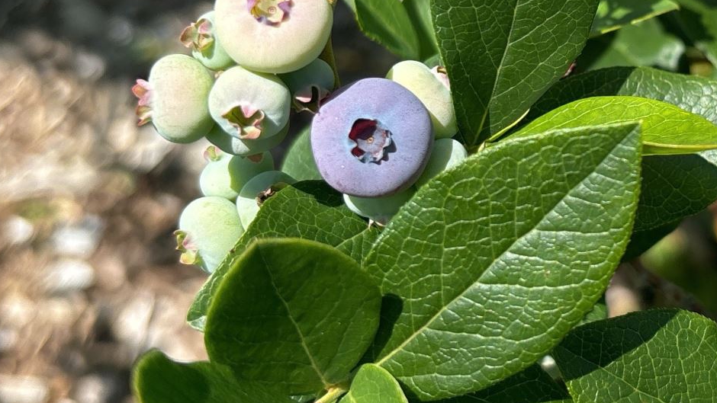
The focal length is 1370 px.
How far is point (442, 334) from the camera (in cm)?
17.9
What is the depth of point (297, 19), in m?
0.171
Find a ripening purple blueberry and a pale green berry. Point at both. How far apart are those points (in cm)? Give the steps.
Ripening purple blueberry: at (371, 138), depth ≈ 17.3 cm
Pale green berry: at (271, 14), depth ≈ 17.2 cm
Offset across the image ≈ 2.0 cm
Depth offset = 17.3 − 17.2 = 0.1 cm
Total distance = √(offset across the image² + depth offset²) = √(2.0² + 0.1²) = 2.0 cm
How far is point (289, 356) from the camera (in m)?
0.177
